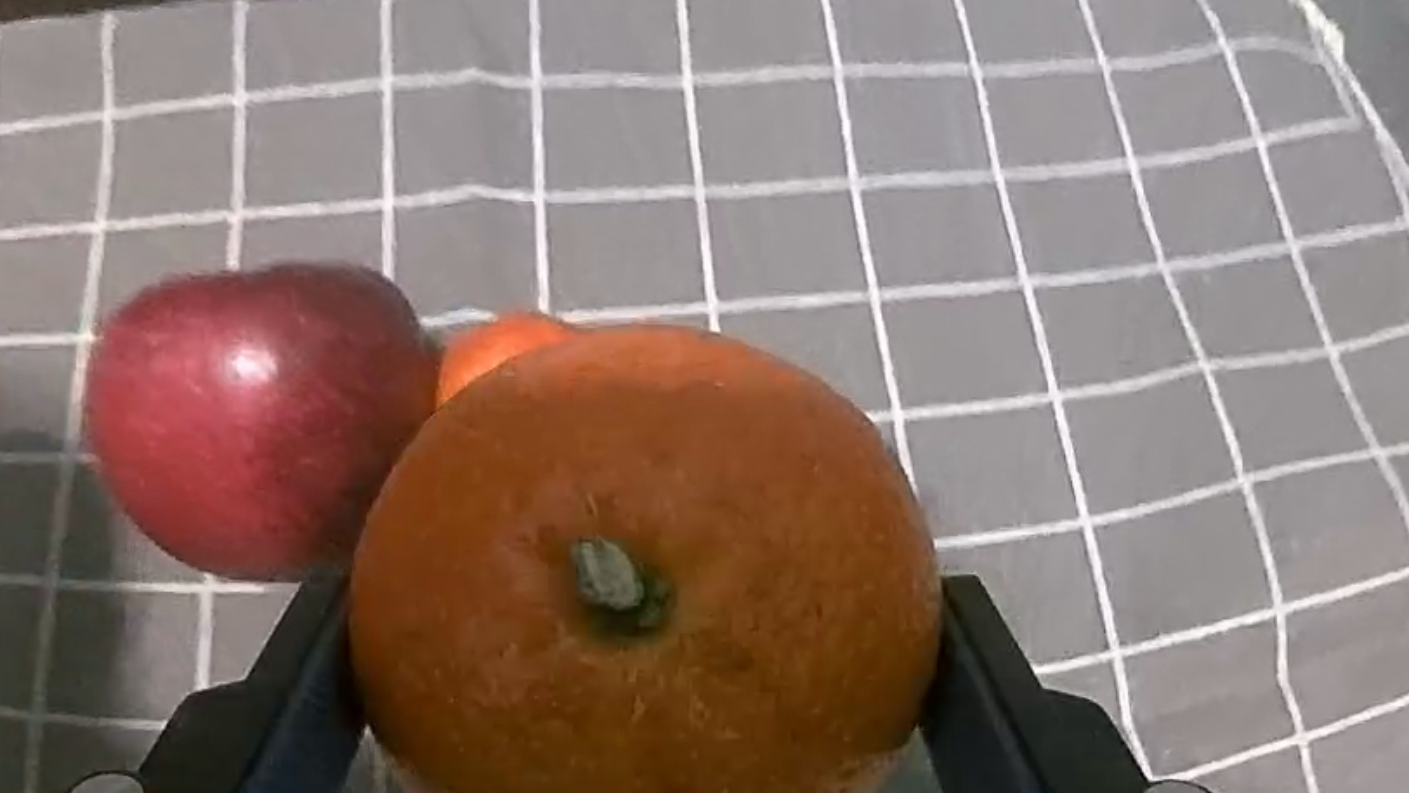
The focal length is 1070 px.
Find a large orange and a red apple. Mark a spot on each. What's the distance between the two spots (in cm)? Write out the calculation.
Large orange: pixel (644, 578), depth ≈ 8.9 cm
Red apple: pixel (257, 405), depth ≈ 18.0 cm
Difference in the image plane ≈ 6.8 cm
Depth difference = 18.0 - 8.9 = 9.1 cm
Straight-line distance = sqrt(difference in the image plane^2 + depth difference^2) = sqrt(6.8^2 + 9.1^2) = 11.4 cm
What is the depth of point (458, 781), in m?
0.09
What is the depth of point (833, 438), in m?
0.10
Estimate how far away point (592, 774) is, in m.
0.09
